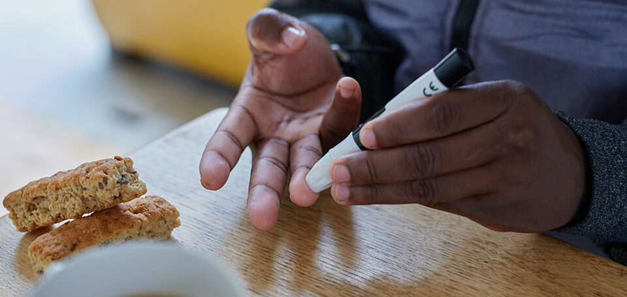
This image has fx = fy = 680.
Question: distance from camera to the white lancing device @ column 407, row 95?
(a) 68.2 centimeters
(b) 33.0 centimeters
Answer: (b)

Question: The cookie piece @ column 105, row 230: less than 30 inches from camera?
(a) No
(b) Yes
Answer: (b)

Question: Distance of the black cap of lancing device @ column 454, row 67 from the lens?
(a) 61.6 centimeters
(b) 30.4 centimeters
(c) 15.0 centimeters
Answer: (b)

